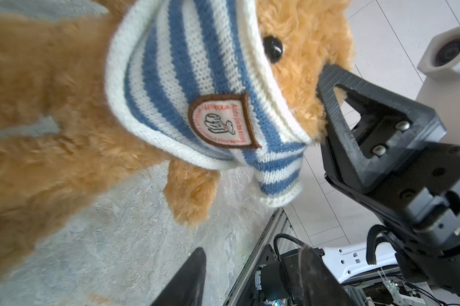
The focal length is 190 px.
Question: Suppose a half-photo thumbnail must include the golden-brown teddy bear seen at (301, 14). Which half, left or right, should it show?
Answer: Right.

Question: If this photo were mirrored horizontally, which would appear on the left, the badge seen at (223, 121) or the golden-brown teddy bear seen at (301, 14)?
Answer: The golden-brown teddy bear.

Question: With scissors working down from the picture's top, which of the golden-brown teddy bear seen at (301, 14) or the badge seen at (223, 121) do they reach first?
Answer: The golden-brown teddy bear.

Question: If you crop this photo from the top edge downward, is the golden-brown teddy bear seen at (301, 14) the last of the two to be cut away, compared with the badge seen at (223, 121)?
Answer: No.

